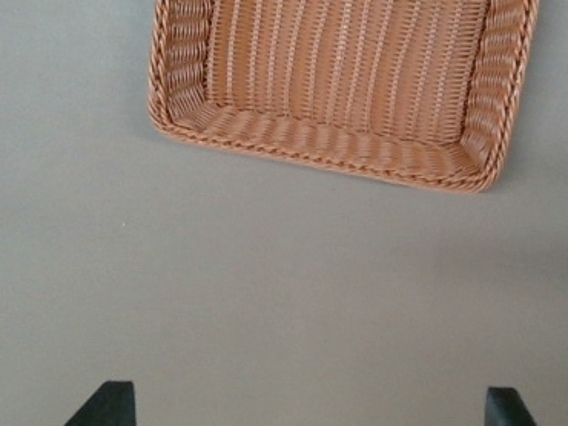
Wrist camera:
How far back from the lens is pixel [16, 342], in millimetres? 729 mm
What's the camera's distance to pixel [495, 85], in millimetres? 540 mm
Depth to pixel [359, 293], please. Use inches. 26 in
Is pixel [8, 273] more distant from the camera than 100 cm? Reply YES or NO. NO
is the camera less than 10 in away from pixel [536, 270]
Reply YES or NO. NO
